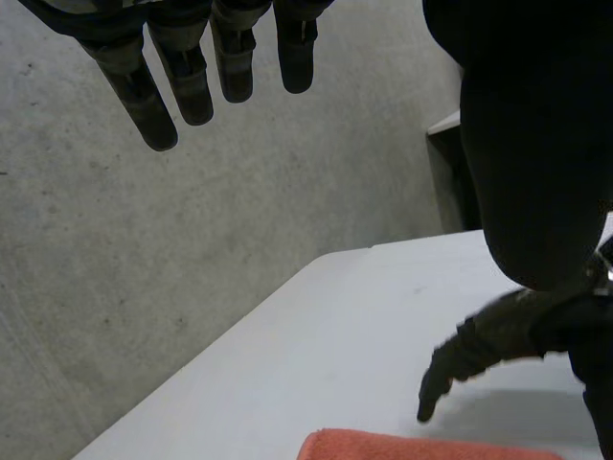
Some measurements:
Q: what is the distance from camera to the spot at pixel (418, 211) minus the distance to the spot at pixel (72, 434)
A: 38.4 inches
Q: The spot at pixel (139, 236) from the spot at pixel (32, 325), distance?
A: 8.4 inches
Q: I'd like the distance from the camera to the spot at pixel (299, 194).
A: 40.4 inches
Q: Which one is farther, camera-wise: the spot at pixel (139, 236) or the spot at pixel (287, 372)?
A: the spot at pixel (139, 236)
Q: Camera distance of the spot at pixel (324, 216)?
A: 43.1 inches
